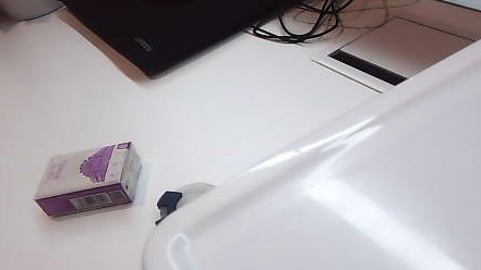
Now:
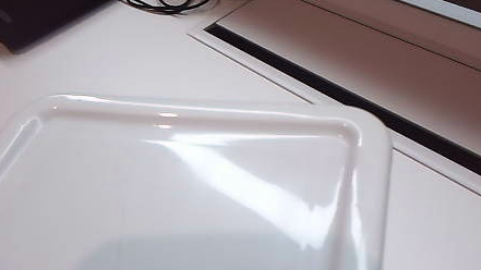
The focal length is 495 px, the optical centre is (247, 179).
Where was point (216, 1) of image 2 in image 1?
[340, 30]
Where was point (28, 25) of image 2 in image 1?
[165, 53]
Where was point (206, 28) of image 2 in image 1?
[330, 54]
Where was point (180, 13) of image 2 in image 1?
[304, 42]
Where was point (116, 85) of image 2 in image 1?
[243, 105]
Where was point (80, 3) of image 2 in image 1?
[211, 34]
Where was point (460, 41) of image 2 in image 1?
out of view
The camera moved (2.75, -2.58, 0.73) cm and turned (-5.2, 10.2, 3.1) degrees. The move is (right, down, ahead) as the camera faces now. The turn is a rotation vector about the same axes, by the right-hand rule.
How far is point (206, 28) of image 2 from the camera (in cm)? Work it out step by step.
In image 1: (330, 54)
Lens distortion: small
With the camera's turn undone = (330, 54) rotated by (5.2, -10.2, -3.1) degrees = (234, 5)
Shift in x = 234 - 206 = 28 px
Pixels from centre = 234 - 247 = -13 px
Depth = (focal length · move right - pixels from centre · move ahead) / shift = (495 · 2.75 - (-13) · 0.73) / 28 = (1361.25 - (-9.49)) / 28 = 1370.74 / 28 = 49.0 cm
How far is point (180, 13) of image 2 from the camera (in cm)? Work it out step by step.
In image 1: (304, 42)
Lens distortion: small
With the camera's turn undone = (304, 42) rotated by (5.2, -10.2, -3.1) degrees = (207, -8)
Shift in x = 207 - 180 = 27 px
Pixels from centre = 207 - 247 = -40 px
Depth = (focal length · move right - pixels from centre · move ahead) / shift = (495 · 2.75 - (-40) · 0.73) / 27 = (1361.25 - (-29.2)) / 27 = 1390.45 / 27 = 51.5 cm
